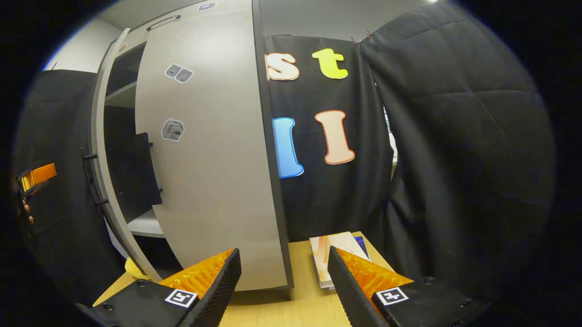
Of the two, the shelf @ (x=146, y=224) and the surface at (x=168, y=78), the farther is the shelf @ (x=146, y=224).
The depth of the surface at (x=350, y=46) is 94.3 cm.
From the viewpoint of this photo, the surface at (x=377, y=181) is 95.1 cm away.
In camera coordinates, the surface at (x=289, y=191) has a depth of 86.9 cm.
Relative to the camera, the surface at (x=277, y=101) sits at a depth of 86.2 cm.
Comparing the surface at (x=231, y=143) and the surface at (x=421, y=152), the more distant object is the surface at (x=421, y=152).
